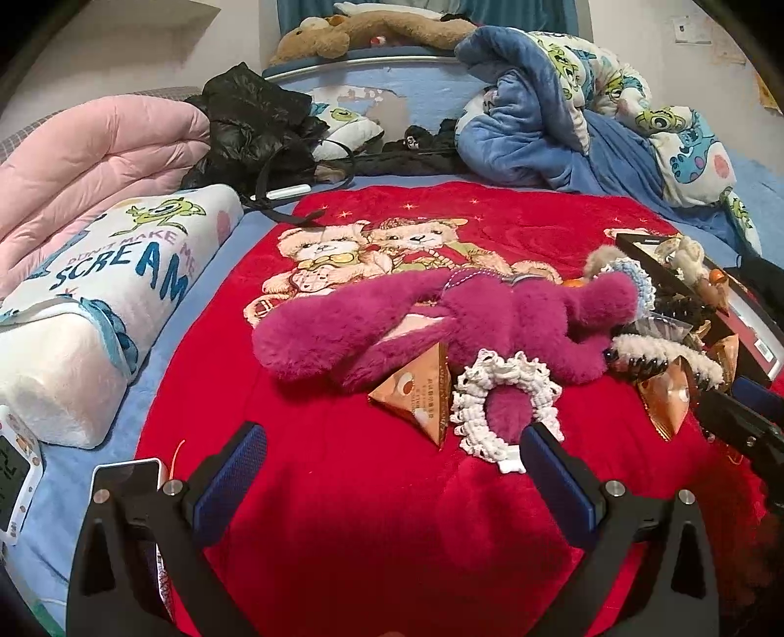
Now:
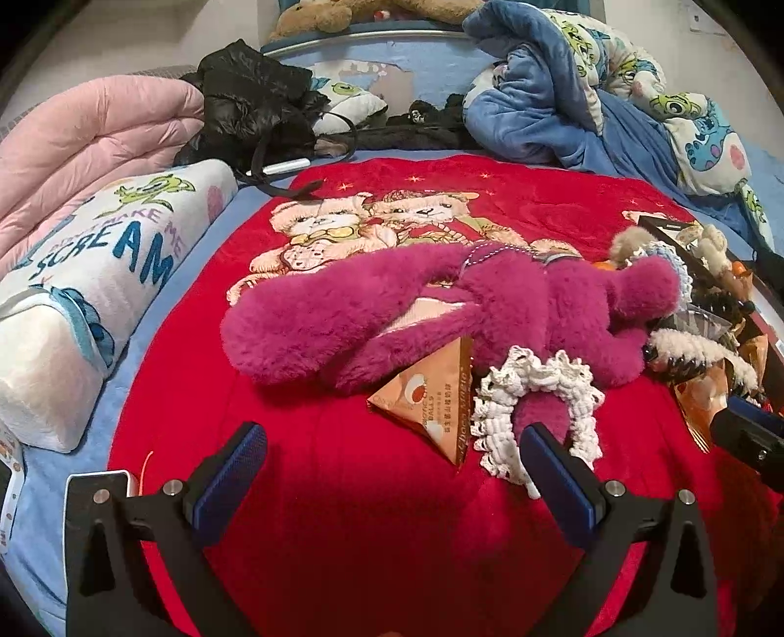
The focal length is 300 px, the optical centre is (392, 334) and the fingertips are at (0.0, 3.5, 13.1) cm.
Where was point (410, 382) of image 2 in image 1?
[402, 379]
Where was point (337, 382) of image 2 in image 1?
[344, 381]
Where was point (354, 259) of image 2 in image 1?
[355, 283]
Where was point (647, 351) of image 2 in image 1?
[609, 354]
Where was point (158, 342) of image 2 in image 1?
[180, 353]
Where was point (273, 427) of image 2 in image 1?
[288, 420]
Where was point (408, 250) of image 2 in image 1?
[400, 276]
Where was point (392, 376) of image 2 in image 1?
[387, 376]
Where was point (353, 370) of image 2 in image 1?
[357, 371]
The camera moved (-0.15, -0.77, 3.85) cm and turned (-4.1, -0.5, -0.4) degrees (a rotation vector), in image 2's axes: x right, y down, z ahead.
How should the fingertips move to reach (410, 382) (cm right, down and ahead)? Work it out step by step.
Match in image 1: (402, 379)
Lens distortion: small
With the camera's turn undone = (402, 379) rotated by (4.1, 0.5, 0.4) degrees = (404, 357)
Shift in y = 357 − 382 = -25 px
Pixels from centre = 357 − 334 = 23 px
Depth = (focal length × move down − pixels from centre × move ahead) / shift = (300 × (-0.77) − 23 × 3.85) / (-25) = (-231 − 88.55) / (-25) = -319.55 / (-25) = 12.8 cm
Right of the camera = (x − centre x) × depth / focal length = (410 − 392) × 12.8 / 300 = 0.8 cm
Down from the camera = (y − centre y) × depth / focal length = (382 − 334) × 12.8 / 300 = 2.0 cm
From the fingertips = (right, down, depth) − fingertips = (0.8, 2.0, 12.8) − (0.0, 3.5, 13.1) = (0.8, -1.5, -0.3) cm
If I closed now, would that point be between the fingertips? maybe
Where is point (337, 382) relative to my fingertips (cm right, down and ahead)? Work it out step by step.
Match in image 1: (344, 381)
Lens distortion: small
With the camera's turn undone = (344, 381) rotated by (4.1, 0.5, 0.4) degrees = (347, 359)
Shift in y = 359 − 382 = -23 px
Pixels from centre = 359 − 334 = 25 px
Depth = (focal length × move down − pixels from centre × move ahead) / shift = (300 × (-0.77) − 25 × 3.85) / (-23) = (-231 − 96.25) / (-23) = -327.25 / (-23) = 14.2 cm
Right of the camera = (x − centre x) × depth / focal length = (337 − 392) × 14.2 / 300 = -2.6 cm
Down from the camera = (y − centre y) × depth / focal length = (382 − 334) × 14.2 / 300 = 2.3 cm
From the fingertips = (right, down, depth) − fingertips = (-2.6, 2.3, 14.2) − (0.0, 3.5, 13.1) = (-2.6, -1.2, 1.1) cm
If I closed now, would that point be between the fingertips? maybe
